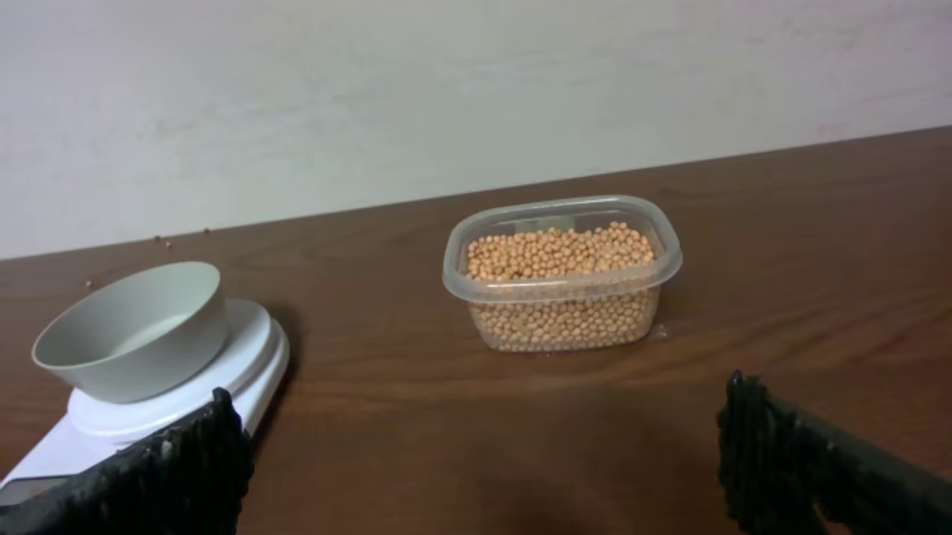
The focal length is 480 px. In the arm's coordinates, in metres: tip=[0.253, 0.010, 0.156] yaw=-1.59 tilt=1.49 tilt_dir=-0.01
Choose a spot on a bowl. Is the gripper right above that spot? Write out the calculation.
Bowl: pixel (97, 339)
Where the gripper would land: below the picture
Gap right in the picture ~ -0.302 m
Gap up in the picture ~ 0.218 m
Picture right, in the arm's axes = (cos(yaw), sin(yaw)) = (cos(-1.59), sin(-1.59)) = (-0.019, -1.000)
Picture up, in the arm's axes = (-sin(yaw), cos(yaw)) = (1.000, -0.019)
Move = gap right * picture right + gap up * picture up = -0.302 * (-0.019, -1.000) + 0.218 * (1.000, -0.019) = (0.224, 0.298) m
Target = tip + move = (0.253, 0.010) + (0.224, 0.298) = (0.477, 0.308) m
Distance to move = sqrt(0.224**2 + 0.298**2) = 0.373 m
Lined up (within 0.02 m)? 0.373 >= 0.02, so no
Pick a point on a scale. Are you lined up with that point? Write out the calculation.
Scale: pixel (100, 425)
Where the gripper would land: below the picture
Gap right in the picture ~ -0.266 m
Gap up in the picture ~ 0.153 m
Picture right, in the arm's axes = (cos(yaw), sin(yaw)) = (cos(-1.59), sin(-1.59)) = (-0.019, -1.000)
Picture up, in the arm's axes = (-sin(yaw), cos(yaw)) = (1.000, -0.019)
Move = gap right * picture right + gap up * picture up = -0.266 * (-0.019, -1.000) + 0.153 * (1.000, -0.019) = (0.158, 0.263) m
Target = tip + move = (0.253, 0.010) + (0.158, 0.263) = (0.411, 0.273) m
Distance to move = sqrt(0.158**2 + 0.263**2) = 0.307 m
Lined up (within 0.02 m)? 0.307 >= 0.02, so no
